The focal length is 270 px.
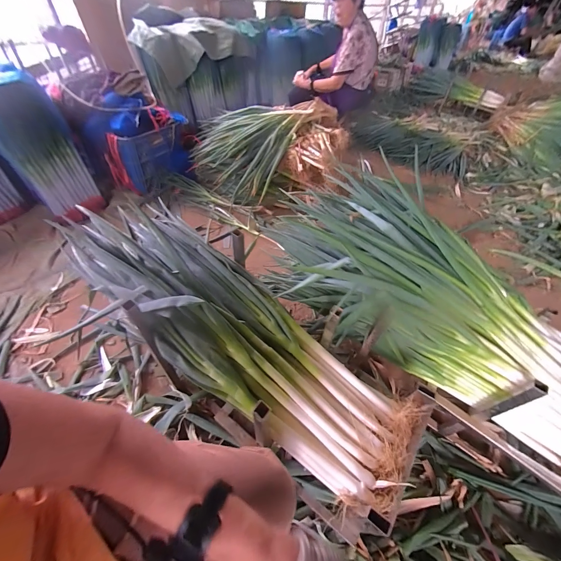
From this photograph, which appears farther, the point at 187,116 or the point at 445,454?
the point at 187,116

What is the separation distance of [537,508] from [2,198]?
2.13 meters

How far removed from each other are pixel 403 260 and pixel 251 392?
0.47 metres

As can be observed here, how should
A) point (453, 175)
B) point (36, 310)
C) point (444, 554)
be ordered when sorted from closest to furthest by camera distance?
point (444, 554) → point (36, 310) → point (453, 175)

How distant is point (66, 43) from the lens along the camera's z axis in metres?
1.20

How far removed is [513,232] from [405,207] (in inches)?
47.68

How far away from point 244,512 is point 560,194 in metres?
2.15

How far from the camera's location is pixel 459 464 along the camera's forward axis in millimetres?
741

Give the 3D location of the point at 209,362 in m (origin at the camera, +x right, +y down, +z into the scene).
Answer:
(-0.159, 0.185, 0.596)

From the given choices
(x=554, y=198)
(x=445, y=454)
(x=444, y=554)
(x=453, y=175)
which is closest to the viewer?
(x=444, y=554)

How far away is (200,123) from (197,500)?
1.88 metres

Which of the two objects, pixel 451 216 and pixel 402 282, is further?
pixel 451 216

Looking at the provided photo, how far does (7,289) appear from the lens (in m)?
1.03

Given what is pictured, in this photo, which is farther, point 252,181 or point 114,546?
point 252,181

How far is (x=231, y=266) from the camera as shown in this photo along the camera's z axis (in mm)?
744

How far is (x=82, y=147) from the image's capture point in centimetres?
128.8

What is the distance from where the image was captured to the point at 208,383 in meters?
0.59

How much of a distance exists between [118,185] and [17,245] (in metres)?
0.55

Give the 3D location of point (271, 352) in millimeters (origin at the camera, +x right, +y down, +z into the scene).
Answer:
(-22, 171, 630)

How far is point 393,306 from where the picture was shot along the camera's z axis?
62.3cm

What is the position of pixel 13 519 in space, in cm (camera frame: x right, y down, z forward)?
(-27.1, 24.3, 26.9)

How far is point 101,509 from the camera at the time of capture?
301mm

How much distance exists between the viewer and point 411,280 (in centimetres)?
62.2
